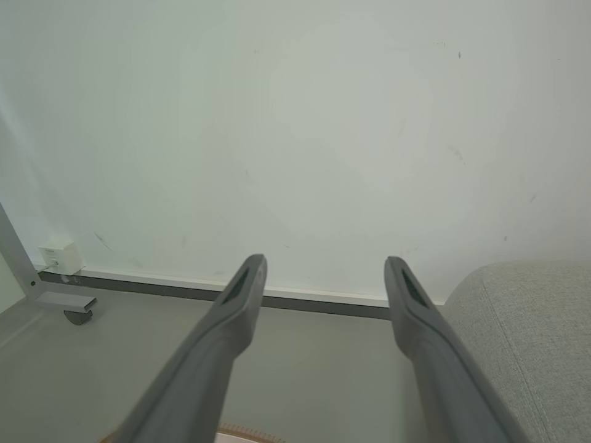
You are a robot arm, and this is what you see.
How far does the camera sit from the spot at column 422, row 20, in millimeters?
~487 mm
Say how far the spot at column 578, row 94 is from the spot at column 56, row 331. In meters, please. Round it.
~1.27 m
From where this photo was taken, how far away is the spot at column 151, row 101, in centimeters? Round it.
~68 cm
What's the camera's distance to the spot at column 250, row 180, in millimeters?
~695 mm
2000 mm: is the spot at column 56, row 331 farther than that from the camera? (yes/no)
No
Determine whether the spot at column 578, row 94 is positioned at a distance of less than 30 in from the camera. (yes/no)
Yes
